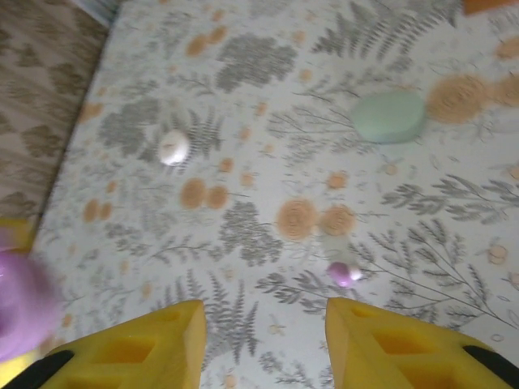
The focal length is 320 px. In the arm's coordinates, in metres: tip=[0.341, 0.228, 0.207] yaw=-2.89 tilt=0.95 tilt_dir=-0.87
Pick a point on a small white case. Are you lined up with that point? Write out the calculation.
Small white case: pixel (173, 147)
Spot straight below the gripper: (391, 317)
Gap right in the image ≈ -0.229 m
Gap up in the image ≈ 0.207 m
Image right, in the arm's axes = (cos(yaw), sin(yaw)) = (cos(-2.89), sin(-2.89)) = (-0.969, -0.249)
Image up, in the arm's axes = (-sin(yaw), cos(yaw)) = (0.249, -0.969)
Move = gap right * image right + gap up * image up = -0.229 * (-0.969, -0.249) + 0.207 * (0.249, -0.969) = (0.273, -0.144) m
Goal = tip + move = (0.341, 0.228) + (0.273, -0.144) = (0.614, 0.084) m
Distance to move = sqrt(0.273^2 + (-0.144)^2) = 0.309 m
Lined up (within 0.02 m)? 0.309 >= 0.02, so no
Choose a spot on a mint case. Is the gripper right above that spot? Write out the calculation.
Mint case: pixel (389, 116)
Spot straight below the gripper: (391, 317)
Gap right in the image ≈ 0.029 m
Gap up in the image ≈ 0.157 m
Image right, in the arm's axes = (cos(yaw), sin(yaw)) = (cos(-2.89), sin(-2.89)) = (-0.969, -0.249)
Image up, in the arm's axes = (-sin(yaw), cos(yaw)) = (0.249, -0.969)
Move = gap right * image right + gap up * image up = 0.029 * (-0.969, -0.249) + 0.157 * (0.249, -0.969) = (0.011, -0.159) m
Goal = tip + move = (0.341, 0.228) + (0.011, -0.159) = (0.352, 0.069) m
Distance to move = sqrt(0.011^2 + (-0.159)^2) = 0.159 m
Lined up (within 0.02 m)? 0.159 >= 0.02, so no
